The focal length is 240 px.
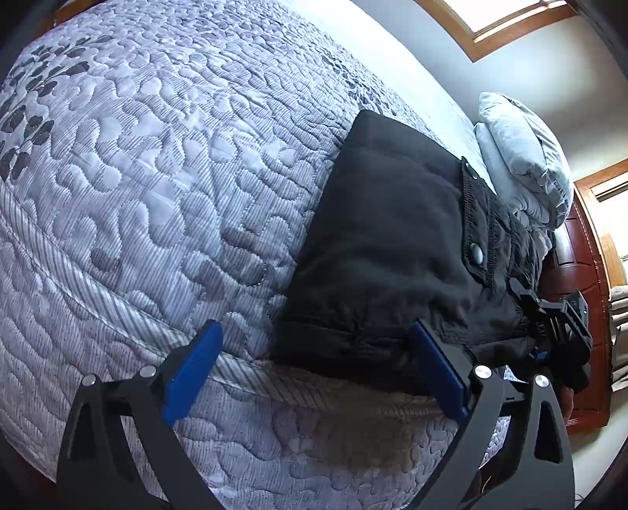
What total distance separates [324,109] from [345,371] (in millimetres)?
251

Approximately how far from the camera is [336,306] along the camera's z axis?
123mm

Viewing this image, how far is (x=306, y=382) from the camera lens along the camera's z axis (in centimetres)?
13.9

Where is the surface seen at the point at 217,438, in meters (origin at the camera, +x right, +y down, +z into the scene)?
(-0.053, 0.097, 0.095)

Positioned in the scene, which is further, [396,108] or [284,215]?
[396,108]

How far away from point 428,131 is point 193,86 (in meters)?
0.569

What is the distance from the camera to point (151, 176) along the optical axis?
108mm

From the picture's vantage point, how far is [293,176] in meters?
0.172

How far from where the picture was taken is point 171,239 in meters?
0.110

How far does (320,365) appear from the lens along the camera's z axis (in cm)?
12.3

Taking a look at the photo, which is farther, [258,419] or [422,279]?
[422,279]

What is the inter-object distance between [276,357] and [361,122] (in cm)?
20.7

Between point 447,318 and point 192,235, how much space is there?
16.2cm

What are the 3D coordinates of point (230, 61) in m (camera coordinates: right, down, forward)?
(-0.086, -0.197, 0.169)

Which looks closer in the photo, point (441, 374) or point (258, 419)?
point (441, 374)

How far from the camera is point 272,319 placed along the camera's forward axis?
136 millimetres

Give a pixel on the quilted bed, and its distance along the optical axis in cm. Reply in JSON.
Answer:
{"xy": [157, 177], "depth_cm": 11.0}

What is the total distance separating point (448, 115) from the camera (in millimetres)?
772
